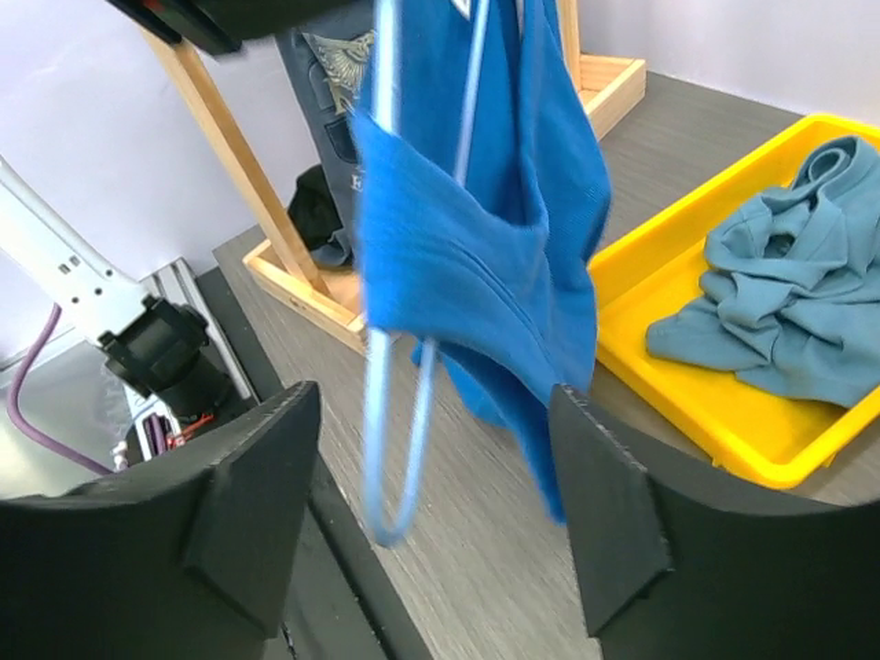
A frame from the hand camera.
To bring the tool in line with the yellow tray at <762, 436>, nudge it right.
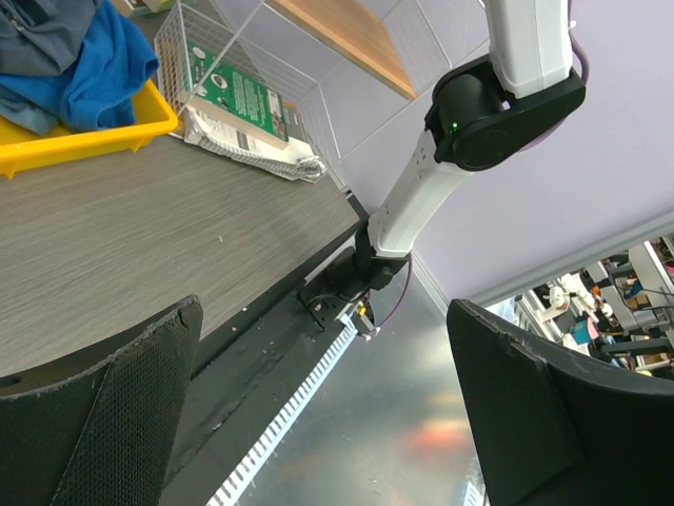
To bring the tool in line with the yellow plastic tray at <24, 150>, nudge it left.
